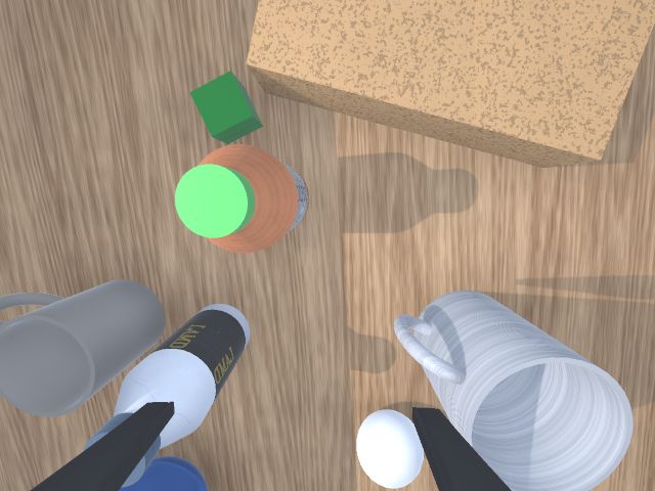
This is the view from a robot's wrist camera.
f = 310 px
Depth estimate for the mug located at [528, 408], please.
Answer:
about 22.9 cm
So how far away from us is the box located at [462, 68] in this picture?
Answer:
about 19.0 cm
Check whether the bowl located at [170, 477] lies at a greater depth than the block located at [226, 108]. Write 1 for yes and 0 for no.
Answer:
1
depth from camera for pixel [68, 143]
Answer:
about 25.8 cm
depth of the ball located at [389, 448] relative to the bottle located at [233, 202], how much more
Answer:
about 11.6 cm
Find the depth of pixel [488, 184].
Answer:
about 25.7 cm
Distance of pixel [216, 50] from the lens?
Answer:
about 24.4 cm
How far away does pixel [43, 207] sit from the point where this was shot?
Answer:
about 26.8 cm
